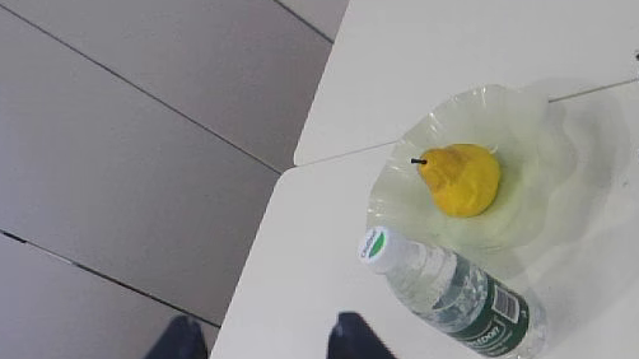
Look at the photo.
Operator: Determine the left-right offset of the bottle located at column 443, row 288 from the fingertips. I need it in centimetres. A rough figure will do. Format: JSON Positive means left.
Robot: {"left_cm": -14}
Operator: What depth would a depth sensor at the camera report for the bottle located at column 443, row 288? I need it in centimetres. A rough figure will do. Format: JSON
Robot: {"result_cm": 46}
